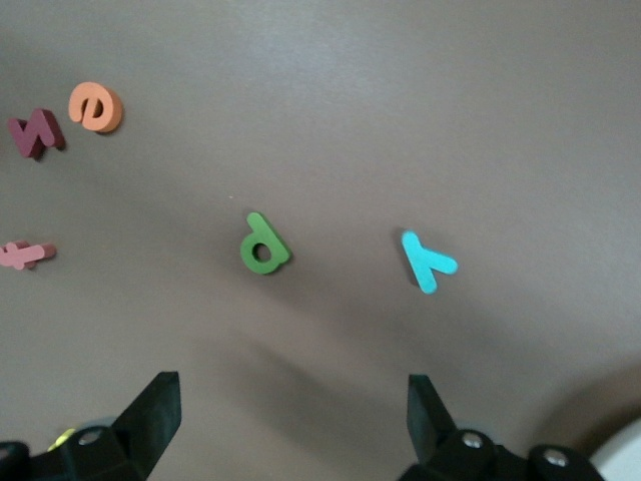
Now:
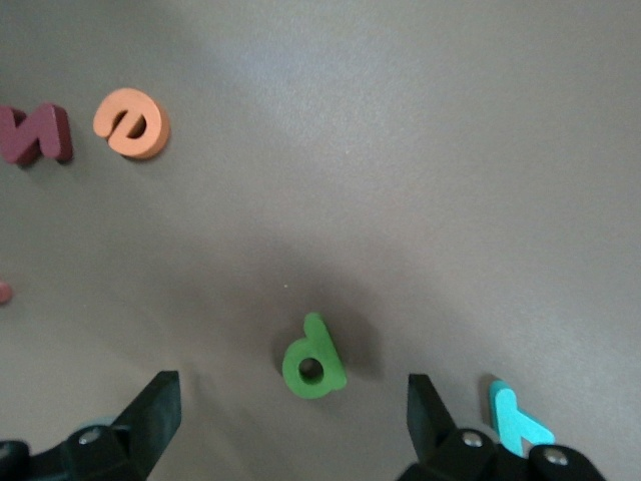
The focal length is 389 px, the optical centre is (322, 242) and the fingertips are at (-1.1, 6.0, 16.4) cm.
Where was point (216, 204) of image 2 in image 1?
[168, 150]
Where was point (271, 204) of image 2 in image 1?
[207, 140]
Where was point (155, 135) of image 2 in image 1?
[111, 111]
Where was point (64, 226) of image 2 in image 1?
[73, 193]
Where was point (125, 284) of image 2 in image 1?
[124, 223]
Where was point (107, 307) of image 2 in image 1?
[117, 243]
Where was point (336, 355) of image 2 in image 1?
[276, 237]
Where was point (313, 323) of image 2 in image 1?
[254, 219]
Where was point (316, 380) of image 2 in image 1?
[267, 258]
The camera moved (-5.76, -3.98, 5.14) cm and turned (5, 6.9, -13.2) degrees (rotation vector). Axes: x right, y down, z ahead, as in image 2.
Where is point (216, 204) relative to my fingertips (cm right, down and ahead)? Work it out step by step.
Match in image 1: (168, 150)
Lens distortion: small
With the camera's turn undone = (168, 150) rotated by (-5, -6.9, 13.2) degrees = (138, 142)
Disparity in x = 138 - 216 = -78 px
Pixels from centre = 138 - 322 = -184 px
Depth = (focal length * move right - pixels from centre * move ahead) / disparity = (389 * (-5.76) - (-184) * 5.14) / (-78) = (-2240.64 - (-945.76)) / (-78) = -1294.88 / (-78) = 16.6 cm
Right of the camera = (x - centre x) * depth / focal length = (216 - 322) * 16.6 / 389 = -4.5 cm
Down from the camera = (y - centre y) * depth / focal length = (204 - 242) * 16.6 / 389 = -1.6 cm
From the fingertips = (right, down, depth) - fingertips = (-4.5, -1.6, 16.6) - (-1.1, 6.0, 16.4) = (-3.4, -7.6, 0.2) cm
Would the fingertips close on that exact spot? no
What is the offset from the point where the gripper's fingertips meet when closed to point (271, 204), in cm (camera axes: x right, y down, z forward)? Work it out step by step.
Match in image 1: (207, 140)
Lens distortion: small
With the camera's turn undone = (207, 140) rotated by (-5, -6.9, 13.2) degrees = (181, 143)
Disparity in x = 181 - 271 = -90 px
Pixels from centre = 181 - 322 = -141 px
Depth = (focal length * move right - pixels from centre * move ahead) / disparity = (389 * (-5.76) - (-141) * 5.14) / (-90) = (-2240.64 - (-724.74)) / (-90) = -1515.9 / (-90) = 16.8 cm
Right of the camera = (x - centre x) * depth / focal length = (271 - 322) * 16.8 / 389 = -2.2 cm
Down from the camera = (y - centre y) * depth / focal length = (204 - 242) * 16.8 / 389 = -1.6 cm
From the fingertips = (right, down, depth) - fingertips = (-2.2, -1.6, 16.8) - (-1.1, 6.0, 16.4) = (-1.1, -7.6, 0.4) cm
Would the fingertips close on that exact spot? no
